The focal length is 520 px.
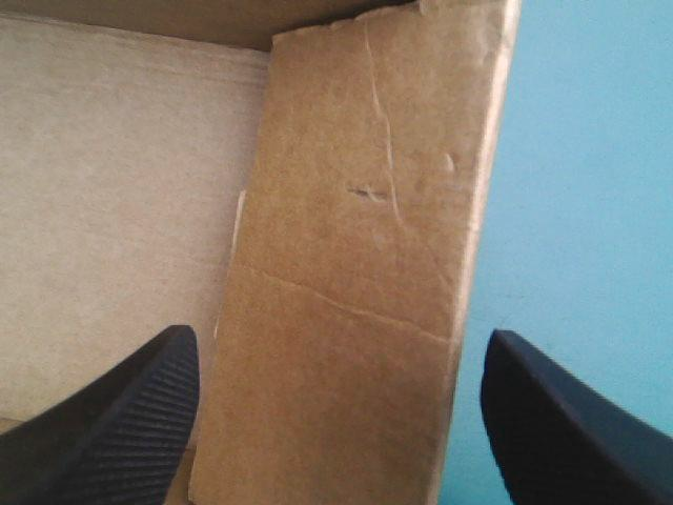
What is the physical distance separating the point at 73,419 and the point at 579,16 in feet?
0.77

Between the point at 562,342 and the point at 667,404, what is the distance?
0.169 ft

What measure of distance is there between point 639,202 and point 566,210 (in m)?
0.03

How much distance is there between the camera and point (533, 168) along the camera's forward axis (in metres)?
0.22

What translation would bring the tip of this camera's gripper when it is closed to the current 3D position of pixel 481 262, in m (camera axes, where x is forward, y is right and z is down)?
(0.103, 0.062, -0.017)

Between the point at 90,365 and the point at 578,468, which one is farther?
the point at 90,365

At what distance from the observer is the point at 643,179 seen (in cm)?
22.2

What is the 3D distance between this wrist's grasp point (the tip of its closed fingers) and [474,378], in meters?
0.12

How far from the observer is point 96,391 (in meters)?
0.09

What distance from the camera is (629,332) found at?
0.734ft

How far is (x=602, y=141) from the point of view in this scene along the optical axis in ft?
0.73

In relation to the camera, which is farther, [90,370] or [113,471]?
[90,370]

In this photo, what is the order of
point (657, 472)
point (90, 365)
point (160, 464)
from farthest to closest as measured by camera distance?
1. point (90, 365)
2. point (160, 464)
3. point (657, 472)

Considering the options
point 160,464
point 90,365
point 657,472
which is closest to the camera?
point 657,472

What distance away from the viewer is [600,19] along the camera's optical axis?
0.22m

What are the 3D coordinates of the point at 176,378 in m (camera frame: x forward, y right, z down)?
(0.106, -0.032, 0.031)

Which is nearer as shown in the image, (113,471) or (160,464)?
(113,471)

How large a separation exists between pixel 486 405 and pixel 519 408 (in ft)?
0.06

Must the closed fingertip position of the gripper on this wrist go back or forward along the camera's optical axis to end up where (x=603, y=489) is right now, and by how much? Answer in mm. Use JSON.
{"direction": "back", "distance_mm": 51}

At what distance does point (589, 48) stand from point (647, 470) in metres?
0.20

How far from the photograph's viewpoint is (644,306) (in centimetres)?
22.3

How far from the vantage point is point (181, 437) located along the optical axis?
0.364ft

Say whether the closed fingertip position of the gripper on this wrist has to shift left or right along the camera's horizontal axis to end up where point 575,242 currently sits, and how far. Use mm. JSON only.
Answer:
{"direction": "right", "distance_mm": 101}

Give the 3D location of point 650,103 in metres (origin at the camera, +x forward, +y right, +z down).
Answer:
(0.222, 0.133, -0.053)

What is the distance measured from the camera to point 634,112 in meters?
0.22

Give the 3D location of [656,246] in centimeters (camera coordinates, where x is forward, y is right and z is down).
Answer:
(22.3, 13.6, 0.8)
